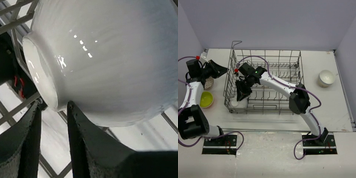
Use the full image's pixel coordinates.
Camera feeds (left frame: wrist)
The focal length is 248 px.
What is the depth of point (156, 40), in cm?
12.2
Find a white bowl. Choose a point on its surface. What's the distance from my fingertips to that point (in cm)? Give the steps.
Where the fingertips would meet: pixel (55, 99), depth ≈ 14.9 cm
White bowl: pixel (109, 40), depth ≈ 12.3 cm
Ahead = object depth - fingertip depth = 12.3 - 14.9 = -2.6 cm
Right of the fingertips ≈ 2.7 cm
Down from the fingertips ≈ -3.2 cm
Straight-line distance = √(ahead² + right² + down²) = √((-2.6)² + 2.7² + (-3.2)²) = 4.9 cm
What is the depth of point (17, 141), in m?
0.09
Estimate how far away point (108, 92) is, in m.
0.13
